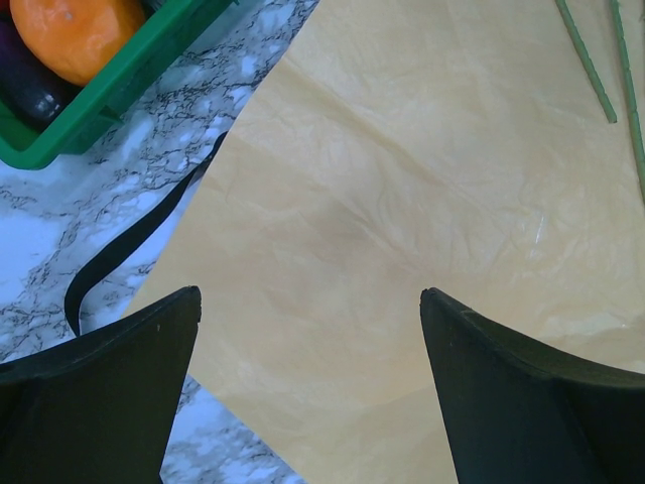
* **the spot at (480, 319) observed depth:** 10.9 centimetres
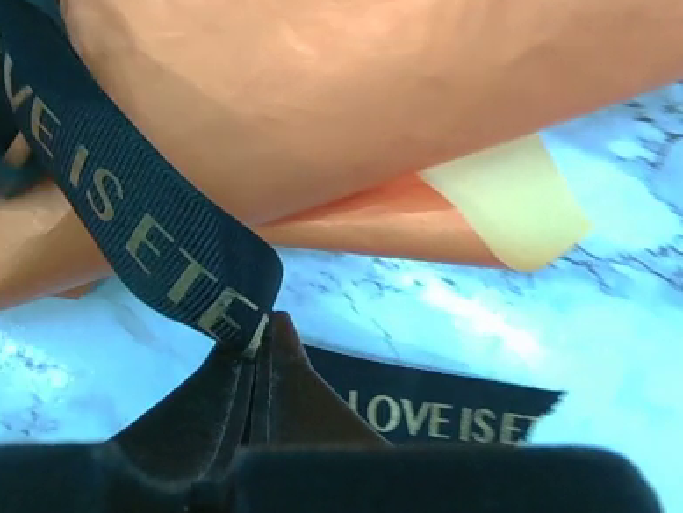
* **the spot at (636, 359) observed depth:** 21.7 centimetres
